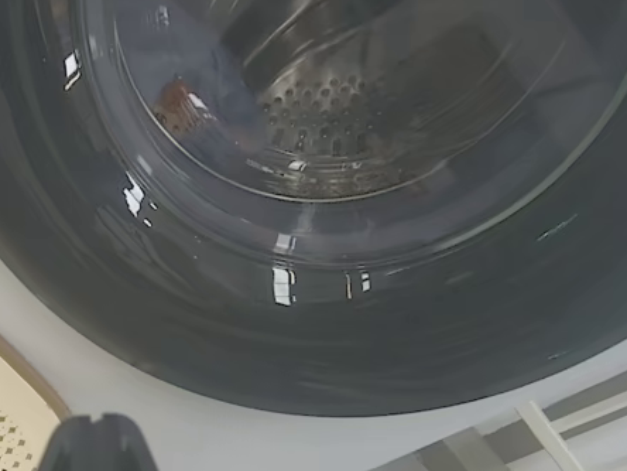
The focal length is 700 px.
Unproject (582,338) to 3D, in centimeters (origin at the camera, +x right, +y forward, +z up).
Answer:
(14.4, 42.9, -5.9)

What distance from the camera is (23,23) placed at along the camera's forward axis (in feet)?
1.168

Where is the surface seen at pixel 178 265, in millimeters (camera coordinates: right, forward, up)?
(-80, 423, -18)

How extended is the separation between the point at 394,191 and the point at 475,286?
71mm

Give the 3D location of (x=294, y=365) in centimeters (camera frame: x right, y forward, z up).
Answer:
(-1.1, 43.8, -8.1)

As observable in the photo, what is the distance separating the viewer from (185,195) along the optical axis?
434mm

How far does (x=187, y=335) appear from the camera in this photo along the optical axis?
0.426 metres

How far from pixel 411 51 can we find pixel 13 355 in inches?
12.86

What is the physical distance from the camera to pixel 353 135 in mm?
434

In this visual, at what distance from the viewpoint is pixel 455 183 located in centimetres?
44.7

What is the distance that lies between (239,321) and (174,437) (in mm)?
150

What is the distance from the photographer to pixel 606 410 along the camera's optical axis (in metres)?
1.607

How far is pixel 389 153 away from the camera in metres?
0.438

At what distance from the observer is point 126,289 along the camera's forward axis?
413 mm

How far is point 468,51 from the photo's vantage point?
0.410 metres

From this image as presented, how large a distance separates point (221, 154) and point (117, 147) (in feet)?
0.209

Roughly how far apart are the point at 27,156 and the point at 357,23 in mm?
194

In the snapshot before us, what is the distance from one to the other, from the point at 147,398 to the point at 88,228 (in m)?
0.161
